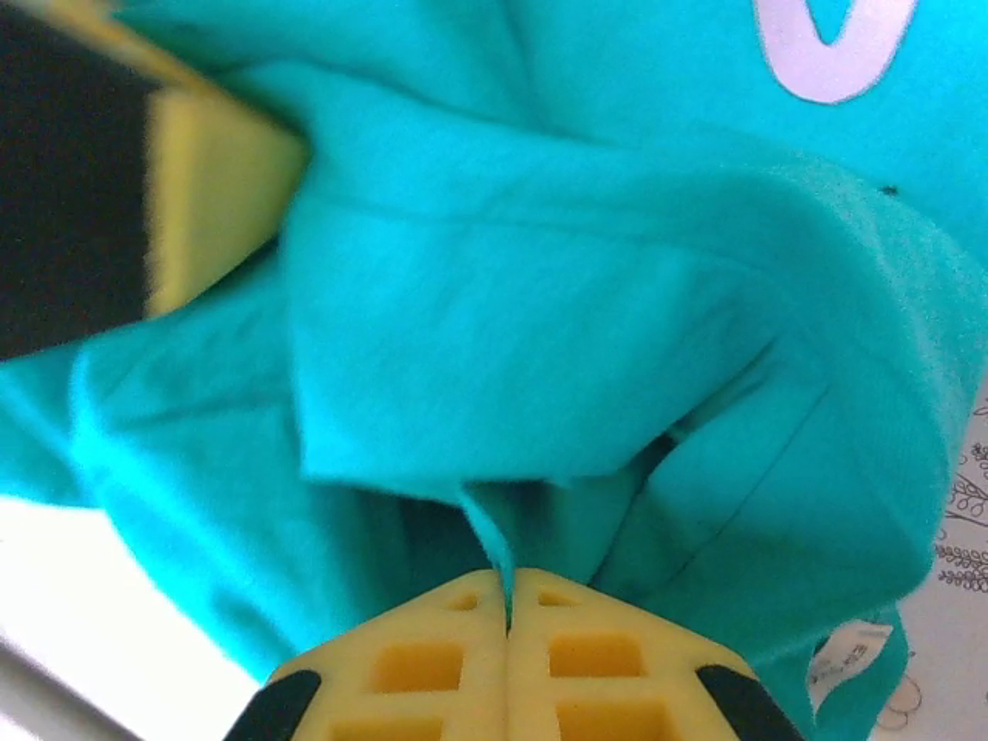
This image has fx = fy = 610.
(1) How far in front of the tool tip does the small white tag at (856, 644) sit along the gripper's axis, ignoring sideways offset? I need it in m. Digits only.
Solution: 0.029
(2) Is the small white tag at (856, 644) located at the right of the gripper, in this picture? True or false?
Solution: True
(3) Distance, please: fingertips to the cloth at (609, 312). I need it in m. Digits only.
Solution: 0.048
(4) Should the gripper go up or down in the onboard camera view so it's aimed squarely at the small white tag at (856, 644)?
Solution: down
